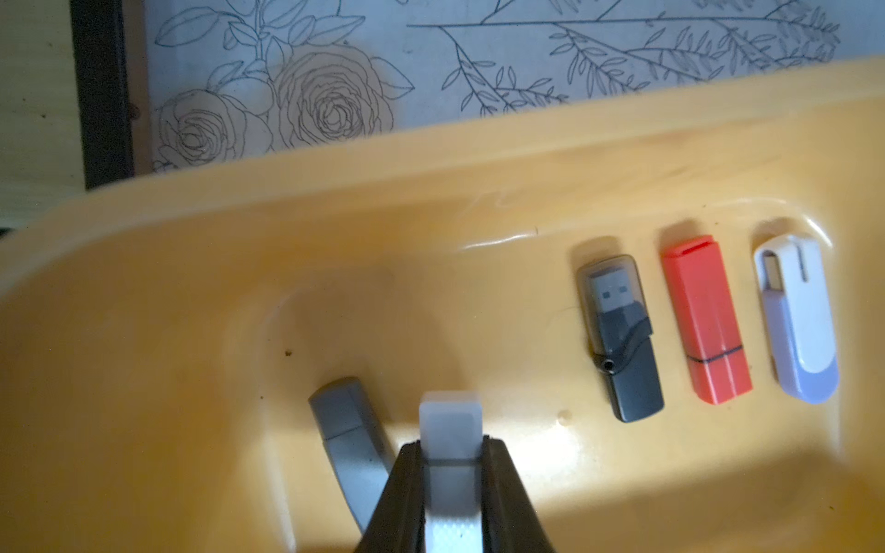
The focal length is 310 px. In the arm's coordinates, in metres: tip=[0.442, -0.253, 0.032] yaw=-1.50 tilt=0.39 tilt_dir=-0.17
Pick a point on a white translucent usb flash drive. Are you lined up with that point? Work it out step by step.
White translucent usb flash drive: at (450, 420)
Going straight down, the gripper lands at: (445, 451)
Gap right in the image ≈ 0.001 m
Gap up in the image ≈ 0.014 m
Image right, in the arm's axes = (cos(yaw), sin(yaw)) = (cos(-1.50), sin(-1.50)) = (0.071, -0.997)
Image up, in the arm's axes = (-sin(yaw), cos(yaw)) = (0.997, 0.071)
Move = gap right · image right + gap up · image up = 0.001 · (0.071, -0.997) + 0.014 · (0.997, 0.071) = (0.014, 0.000) m
Goal = tip + move = (0.442, -0.253) + (0.014, 0.000) = (0.456, -0.253) m
Distance to move = √(0.014² + 0.000²) = 0.014 m
Lined up (within 0.02 m)? 0.014 < 0.02, so yes
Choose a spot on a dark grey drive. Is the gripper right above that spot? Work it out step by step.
Dark grey drive: at (623, 344)
Going straight down, the gripper lands at: (445, 451)
Gap right in the image ≈ 0.061 m
Gap up in the image ≈ 0.028 m
Image right, in the arm's axes = (cos(yaw), sin(yaw)) = (cos(-1.50), sin(-1.50)) = (0.071, -0.997)
Image up, in the arm's axes = (-sin(yaw), cos(yaw)) = (0.997, 0.071)
Move = gap right · image right + gap up · image up = 0.061 · (0.071, -0.997) + 0.028 · (0.997, 0.071) = (0.032, -0.059) m
Goal = tip + move = (0.442, -0.253) + (0.032, -0.059) = (0.474, -0.312) m
Distance to move = √(0.032² + (-0.059)²) = 0.067 m
Lined up (within 0.02 m)? 0.067 ≥ 0.02, so no
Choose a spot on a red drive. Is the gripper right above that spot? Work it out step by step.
Red drive: at (705, 321)
Going straight down, the gripper lands at: (445, 451)
Gap right in the image ≈ 0.089 m
Gap up in the image ≈ 0.035 m
Image right, in the arm's axes = (cos(yaw), sin(yaw)) = (cos(-1.50), sin(-1.50)) = (0.071, -0.997)
Image up, in the arm's axes = (-sin(yaw), cos(yaw)) = (0.997, 0.071)
Move = gap right · image right + gap up · image up = 0.089 · (0.071, -0.997) + 0.035 · (0.997, 0.071) = (0.041, -0.086) m
Goal = tip + move = (0.442, -0.253) + (0.041, -0.086) = (0.483, -0.339) m
Distance to move = √(0.041² + (-0.086)²) = 0.095 m
Lined up (within 0.02 m)? 0.095 ≥ 0.02, so no
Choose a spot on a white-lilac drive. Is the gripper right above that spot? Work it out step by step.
White-lilac drive: at (798, 315)
Going straight down, the gripper lands at: (445, 451)
Gap right in the image ≈ 0.122 m
Gap up in the image ≈ 0.036 m
Image right, in the arm's axes = (cos(yaw), sin(yaw)) = (cos(-1.50), sin(-1.50)) = (0.071, -0.997)
Image up, in the arm's axes = (-sin(yaw), cos(yaw)) = (0.997, 0.071)
Move = gap right · image right + gap up · image up = 0.122 · (0.071, -0.997) + 0.036 · (0.997, 0.071) = (0.045, -0.119) m
Goal = tip + move = (0.442, -0.253) + (0.045, -0.119) = (0.487, -0.372) m
Distance to move = √(0.045² + (-0.119)²) = 0.127 m
Lined up (within 0.02 m)? 0.127 ≥ 0.02, so no
